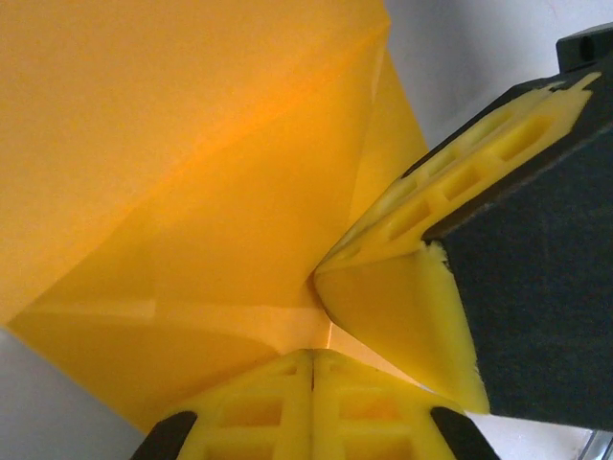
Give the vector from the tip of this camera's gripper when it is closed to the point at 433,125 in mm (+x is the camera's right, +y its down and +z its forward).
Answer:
(35, -65, 15)

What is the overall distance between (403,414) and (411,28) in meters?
0.093

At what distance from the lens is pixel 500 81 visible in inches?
4.85

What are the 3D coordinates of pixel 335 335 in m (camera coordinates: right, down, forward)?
(0.007, 0.028, 0.098)

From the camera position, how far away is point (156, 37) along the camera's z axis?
6.7 cm

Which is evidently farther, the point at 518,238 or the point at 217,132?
the point at 217,132

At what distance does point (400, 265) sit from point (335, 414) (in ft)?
0.091

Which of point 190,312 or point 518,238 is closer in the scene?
point 518,238

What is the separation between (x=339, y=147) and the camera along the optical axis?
91 mm

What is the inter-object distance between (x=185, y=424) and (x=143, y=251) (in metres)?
0.031

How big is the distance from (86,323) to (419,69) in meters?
0.099

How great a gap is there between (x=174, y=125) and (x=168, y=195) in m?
0.013

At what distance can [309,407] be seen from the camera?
6.5 centimetres

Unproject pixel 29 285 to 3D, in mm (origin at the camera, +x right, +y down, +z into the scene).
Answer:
(-46, 9, 61)

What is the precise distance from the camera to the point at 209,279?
78 mm

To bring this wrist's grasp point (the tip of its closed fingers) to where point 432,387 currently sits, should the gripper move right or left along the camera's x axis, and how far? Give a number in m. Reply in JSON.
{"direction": "right", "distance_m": 0.021}

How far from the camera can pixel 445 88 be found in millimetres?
110

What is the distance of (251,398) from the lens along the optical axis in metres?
0.071

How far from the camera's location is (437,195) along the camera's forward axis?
0.230 feet

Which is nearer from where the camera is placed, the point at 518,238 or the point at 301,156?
the point at 518,238

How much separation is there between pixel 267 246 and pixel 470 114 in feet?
0.259

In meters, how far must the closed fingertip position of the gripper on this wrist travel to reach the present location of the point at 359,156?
0.055

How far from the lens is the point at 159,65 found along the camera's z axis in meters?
0.068

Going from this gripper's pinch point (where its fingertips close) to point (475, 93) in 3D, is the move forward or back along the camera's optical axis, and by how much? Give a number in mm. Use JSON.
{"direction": "forward", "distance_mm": 24}

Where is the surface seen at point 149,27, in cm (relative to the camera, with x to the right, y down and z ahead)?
(-2.8, -3.6, 6.6)
